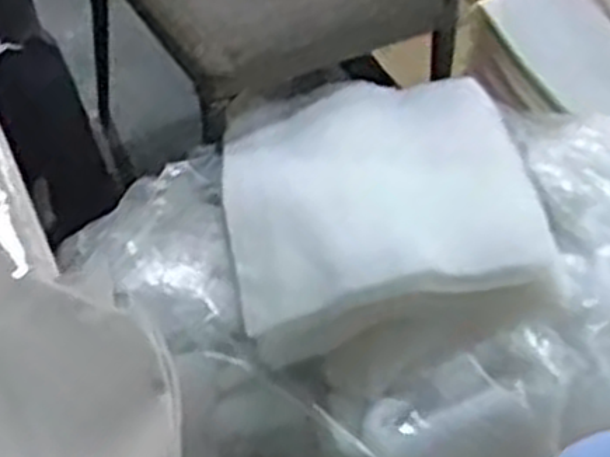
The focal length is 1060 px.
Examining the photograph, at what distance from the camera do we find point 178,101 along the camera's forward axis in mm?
1951

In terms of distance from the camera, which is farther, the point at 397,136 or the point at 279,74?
the point at 279,74

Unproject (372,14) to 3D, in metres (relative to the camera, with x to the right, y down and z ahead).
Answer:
(0.109, -0.347, 1.742)

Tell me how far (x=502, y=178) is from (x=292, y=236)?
306mm

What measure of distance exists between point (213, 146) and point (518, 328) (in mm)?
574

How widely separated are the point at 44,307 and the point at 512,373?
0.65 m

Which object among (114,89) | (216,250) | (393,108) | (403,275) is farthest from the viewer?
(114,89)

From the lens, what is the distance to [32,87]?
1697 mm

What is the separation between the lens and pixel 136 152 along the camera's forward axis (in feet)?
6.73

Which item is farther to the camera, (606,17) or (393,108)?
(606,17)

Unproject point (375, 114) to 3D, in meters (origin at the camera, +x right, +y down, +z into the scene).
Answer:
(0.102, -0.167, 1.561)

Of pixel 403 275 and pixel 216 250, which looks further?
pixel 216 250

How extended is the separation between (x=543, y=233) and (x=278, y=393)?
1.287 feet

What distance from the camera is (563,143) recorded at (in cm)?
146.7

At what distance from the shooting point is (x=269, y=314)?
130.7 centimetres

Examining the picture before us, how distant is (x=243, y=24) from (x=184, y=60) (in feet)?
0.81

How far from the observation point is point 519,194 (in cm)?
140.2

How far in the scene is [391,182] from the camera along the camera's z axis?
139.5cm

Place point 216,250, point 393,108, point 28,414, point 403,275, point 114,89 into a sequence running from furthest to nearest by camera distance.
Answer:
1. point 114,89
2. point 393,108
3. point 216,250
4. point 403,275
5. point 28,414

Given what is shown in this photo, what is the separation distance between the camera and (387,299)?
1278 mm

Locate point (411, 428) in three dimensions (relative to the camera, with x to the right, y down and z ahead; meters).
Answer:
(0.125, 0.235, 1.242)

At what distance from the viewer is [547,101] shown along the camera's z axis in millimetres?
1840

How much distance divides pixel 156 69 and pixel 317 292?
785 mm
